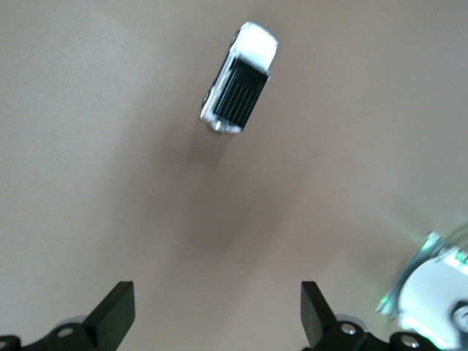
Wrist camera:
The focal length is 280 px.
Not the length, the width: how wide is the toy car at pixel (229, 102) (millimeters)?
56 millimeters.
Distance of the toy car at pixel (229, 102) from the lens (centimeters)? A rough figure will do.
34 centimeters.
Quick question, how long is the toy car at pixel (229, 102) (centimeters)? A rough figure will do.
14 centimeters.
